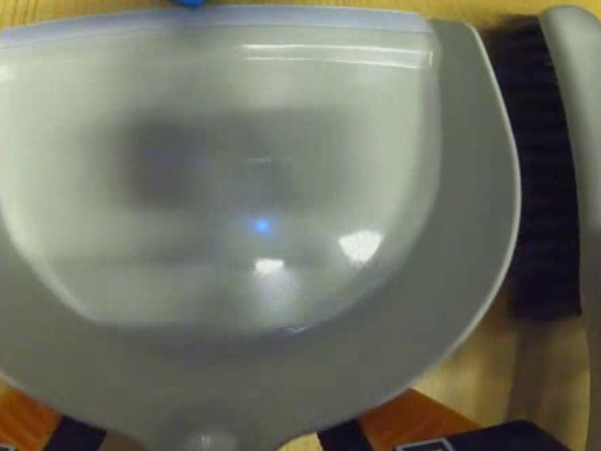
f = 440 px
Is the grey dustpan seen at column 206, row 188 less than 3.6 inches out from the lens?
No.

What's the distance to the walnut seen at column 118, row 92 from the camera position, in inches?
Not in view.

